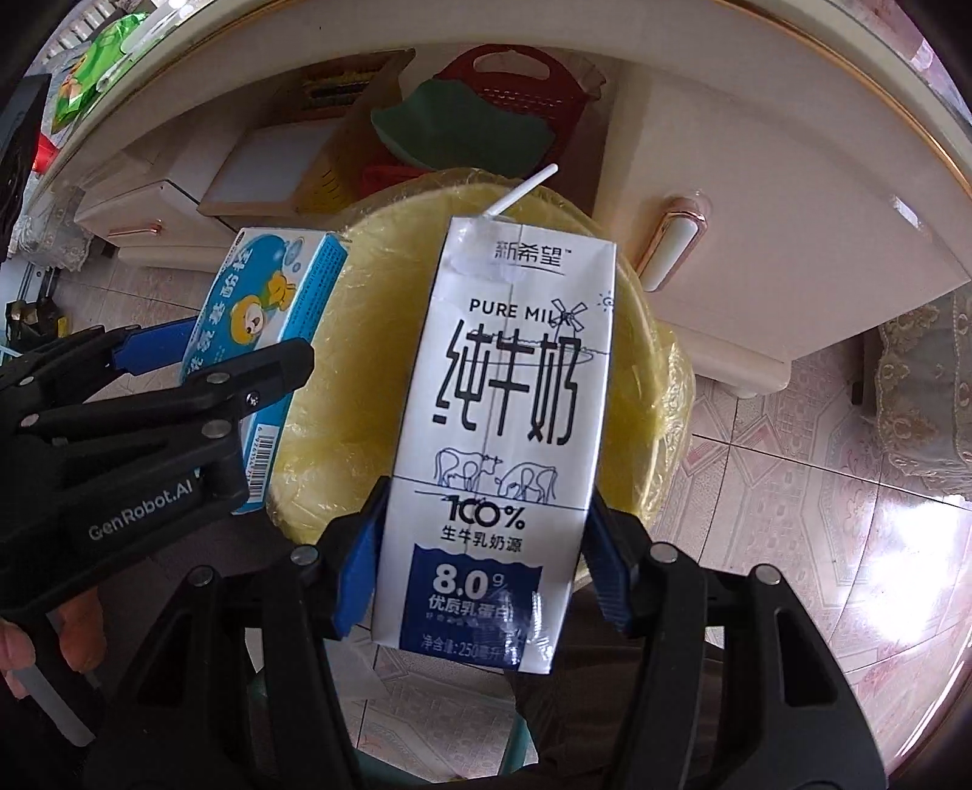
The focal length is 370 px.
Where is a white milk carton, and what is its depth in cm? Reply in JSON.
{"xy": [503, 425], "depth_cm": 9.4}
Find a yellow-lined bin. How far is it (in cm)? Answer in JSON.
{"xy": [340, 425], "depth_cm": 28.7}
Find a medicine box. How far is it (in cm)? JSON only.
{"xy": [274, 303], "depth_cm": 12.0}
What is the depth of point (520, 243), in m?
0.103
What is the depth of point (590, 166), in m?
0.365
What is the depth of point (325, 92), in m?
0.350
